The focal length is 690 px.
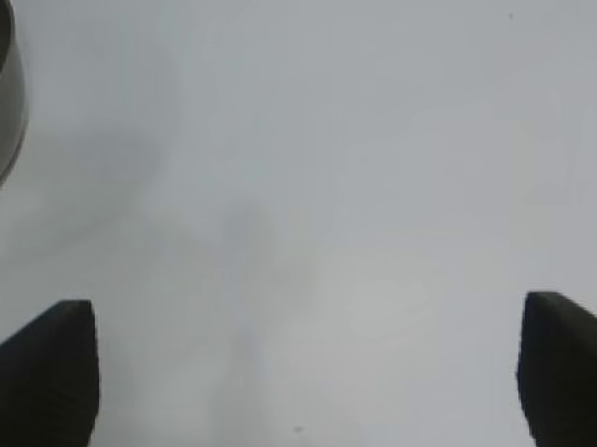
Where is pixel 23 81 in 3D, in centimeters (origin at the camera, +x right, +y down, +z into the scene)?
(-16.4, -8.5, 41.3)

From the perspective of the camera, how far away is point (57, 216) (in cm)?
40.4

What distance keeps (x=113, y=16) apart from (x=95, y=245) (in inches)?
8.03

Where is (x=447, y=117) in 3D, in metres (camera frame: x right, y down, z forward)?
(0.095, -0.068, 0.440)

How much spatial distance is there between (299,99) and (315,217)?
9.6 cm

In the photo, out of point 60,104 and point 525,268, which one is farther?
point 60,104

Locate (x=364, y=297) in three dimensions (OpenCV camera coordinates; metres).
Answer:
(0.035, 0.039, 0.370)

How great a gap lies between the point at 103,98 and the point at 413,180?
0.693 feet

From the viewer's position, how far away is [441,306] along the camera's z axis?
1.199 feet

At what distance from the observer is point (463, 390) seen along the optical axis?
0.34m

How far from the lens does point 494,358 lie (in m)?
0.35

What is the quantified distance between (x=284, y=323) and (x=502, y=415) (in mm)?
112

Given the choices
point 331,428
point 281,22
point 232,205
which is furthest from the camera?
point 281,22

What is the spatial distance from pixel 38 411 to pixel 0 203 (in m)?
0.34

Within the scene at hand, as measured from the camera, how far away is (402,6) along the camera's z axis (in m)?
0.50

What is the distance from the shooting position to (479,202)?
0.40m

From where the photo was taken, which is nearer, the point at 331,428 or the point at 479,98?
the point at 331,428

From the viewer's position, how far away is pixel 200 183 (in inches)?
16.35

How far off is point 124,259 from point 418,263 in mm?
161

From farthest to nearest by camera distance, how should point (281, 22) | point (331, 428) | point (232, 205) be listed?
1. point (281, 22)
2. point (232, 205)
3. point (331, 428)

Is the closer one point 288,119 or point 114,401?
point 114,401

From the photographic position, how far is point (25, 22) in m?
0.51

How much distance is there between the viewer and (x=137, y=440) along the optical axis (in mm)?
329
